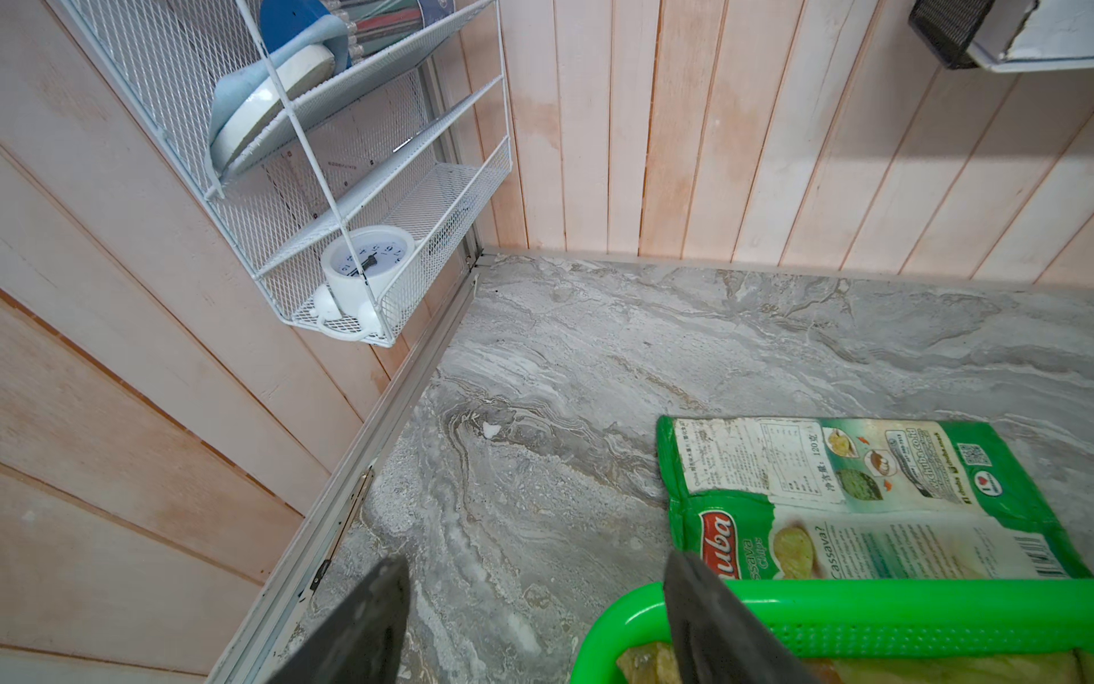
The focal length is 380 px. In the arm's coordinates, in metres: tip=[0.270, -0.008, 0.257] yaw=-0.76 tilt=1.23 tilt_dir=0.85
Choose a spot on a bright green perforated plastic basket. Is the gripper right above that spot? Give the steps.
Bright green perforated plastic basket: at (833, 618)
Going straight down, the gripper lands at: (570, 656)
Offset right in the picture ≈ 0.144 m
Offset up in the picture ≈ 0.013 m
Picture right, in the arm's axes = (cos(yaw), sin(yaw)) = (cos(-0.76), sin(-0.76)) = (0.725, -0.689)
Picture up, in the arm's axes = (-sin(yaw), cos(yaw)) = (0.689, 0.725)
Move = offset right × picture right + offset up × picture up = 0.144 × (0.725, -0.689) + 0.013 × (0.689, 0.725) = (0.113, -0.090) m
Goal = tip + move = (0.270, -0.008) + (0.113, -0.090) = (0.383, -0.098) m
Distance to move = √(0.113² + (-0.090)²) = 0.144 m
Lined up (within 0.02 m)? 0.144 ≥ 0.02, so no
